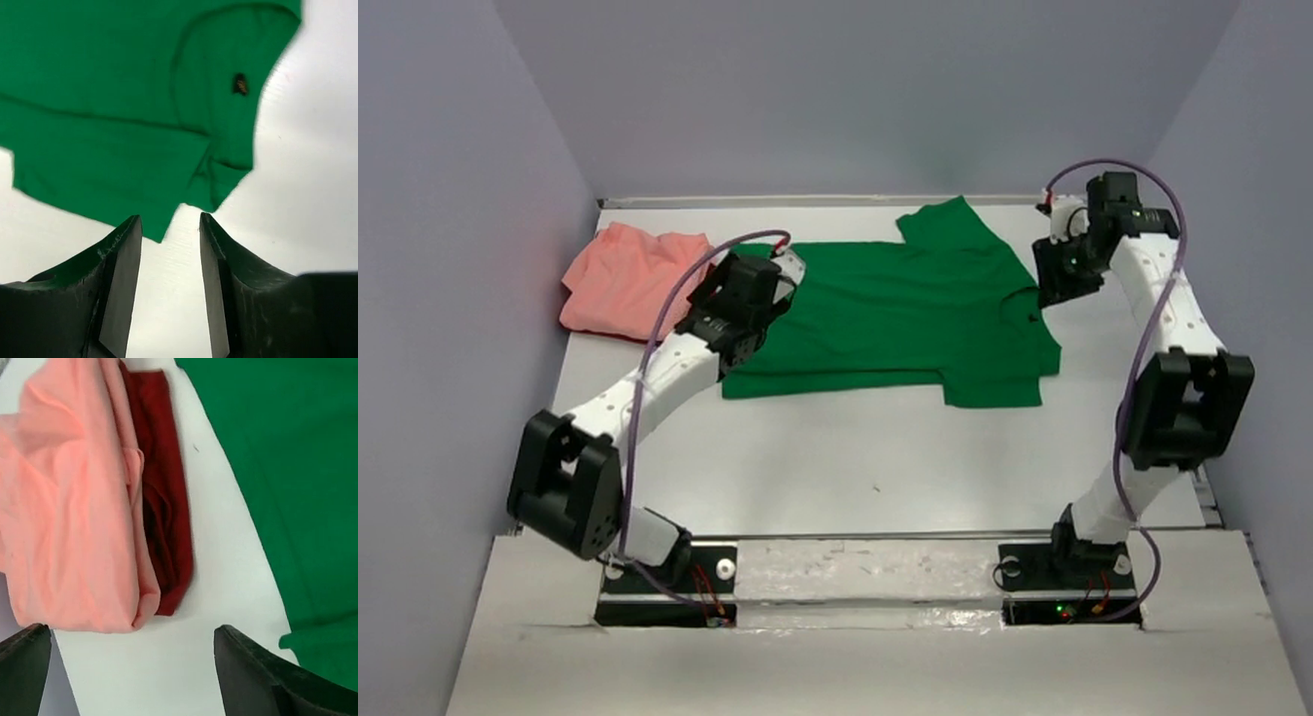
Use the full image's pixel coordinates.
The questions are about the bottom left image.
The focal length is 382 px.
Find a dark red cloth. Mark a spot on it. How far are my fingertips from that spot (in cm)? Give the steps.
Where the fingertips would meet: at (128, 629), depth ≈ 14.9 cm
Dark red cloth: at (165, 495), depth ≈ 30.5 cm
Ahead = object depth - fingertip depth = 30.5 - 14.9 = 15.6 cm
Right of the fingertips ≈ 2.4 cm
Down from the fingertips ≈ -9.0 cm
Total distance = √(ahead² + right² + down²) = √(15.6² + 2.4² + (-9.0)²) = 18.2 cm
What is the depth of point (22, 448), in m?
0.348
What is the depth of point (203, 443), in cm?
29.1
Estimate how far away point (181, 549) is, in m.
0.312
